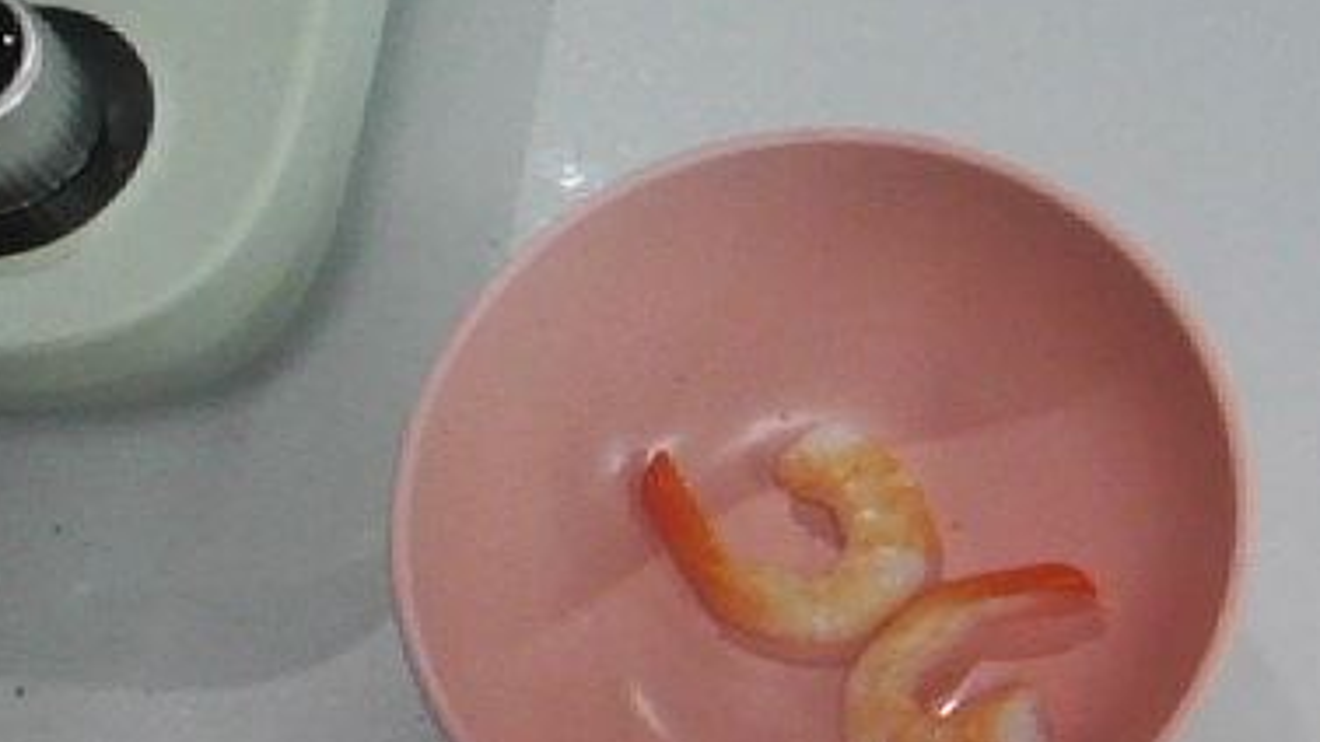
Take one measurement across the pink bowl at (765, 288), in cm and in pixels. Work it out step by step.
Physical span ≈ 13.2 cm
Edge pixels: (397, 528), (1241, 528)
Apparent span = 1241 - 397 = 844 px
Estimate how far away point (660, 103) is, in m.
0.367
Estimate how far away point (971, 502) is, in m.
0.318
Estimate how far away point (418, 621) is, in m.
0.265
